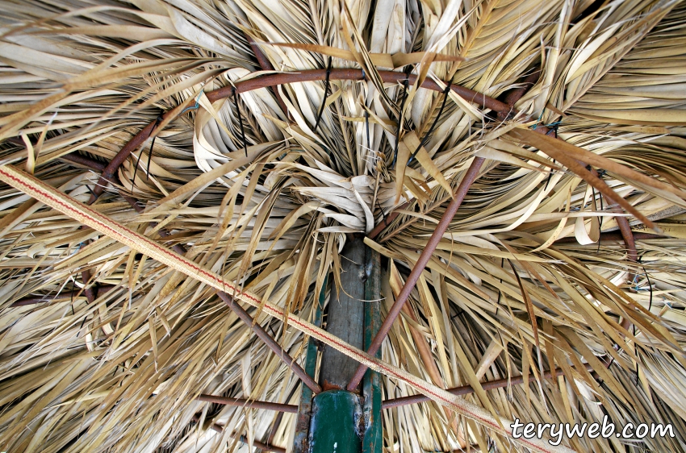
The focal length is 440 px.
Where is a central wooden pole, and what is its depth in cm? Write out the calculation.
Pixel: (346, 317)
Endpoints: (335, 388), (357, 238)
Size in pixels = √((357 − 335)² + (388 − 238)²) = 152 px
Real size ≈ 33.0 cm
Distance from the camera = focal length × real size / size in pixels = 440 × 33.0 / 152 = 95.5 cm
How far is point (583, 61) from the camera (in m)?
0.672
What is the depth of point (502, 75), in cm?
71.2
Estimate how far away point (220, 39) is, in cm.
73.0
